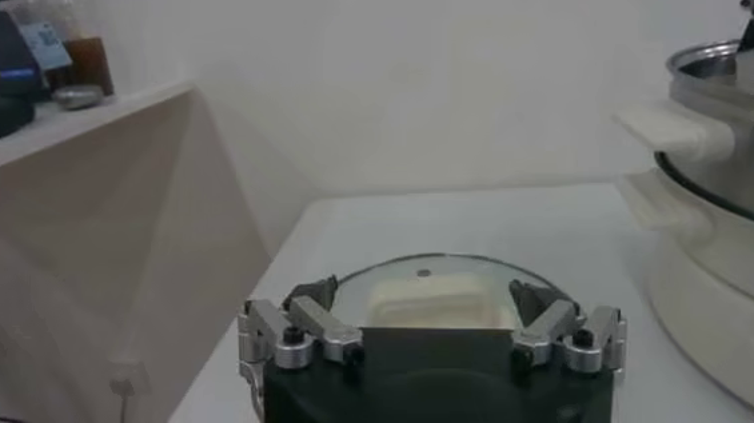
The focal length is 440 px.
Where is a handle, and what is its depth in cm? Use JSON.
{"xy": [675, 130], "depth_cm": 27.5}
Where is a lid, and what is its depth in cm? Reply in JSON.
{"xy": [426, 290], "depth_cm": 36.1}
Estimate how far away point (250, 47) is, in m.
0.629
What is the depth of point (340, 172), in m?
0.690
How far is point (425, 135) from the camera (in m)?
0.652
